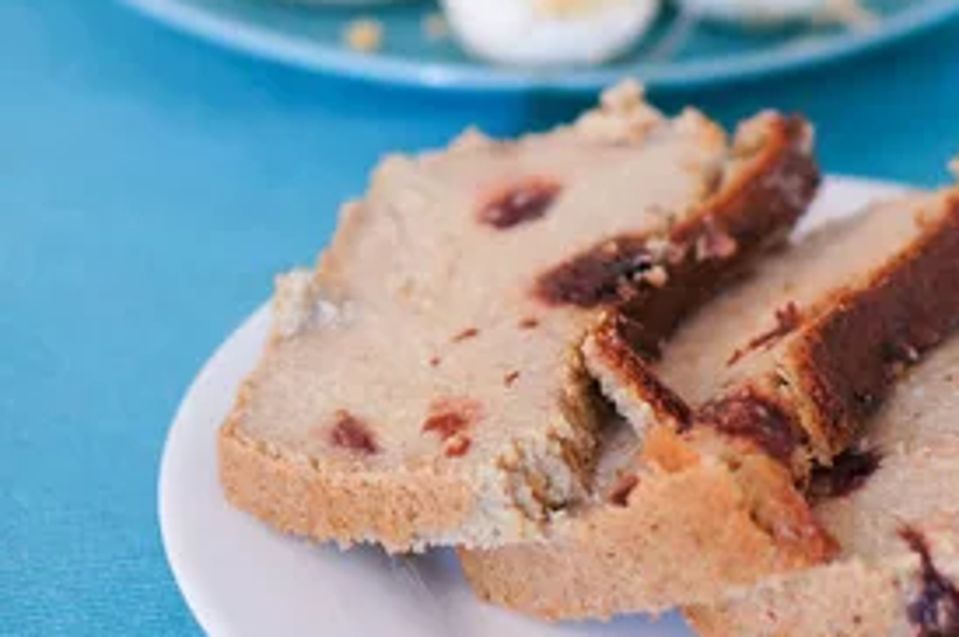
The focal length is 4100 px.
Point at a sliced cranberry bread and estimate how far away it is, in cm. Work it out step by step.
Pixel: (495, 320)
Endpoints: (236, 502), (775, 117)
Apparent size = sqrt((775 - 236)^2 + (502 - 117)^2) = 662 px
True size ≈ 10.1 cm
Depth = focal length * true size / apparent size = 4100 * 10.1 / 662 = 62.6 cm
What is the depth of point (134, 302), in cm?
68.7
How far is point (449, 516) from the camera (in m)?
0.584
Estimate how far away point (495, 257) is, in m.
0.636
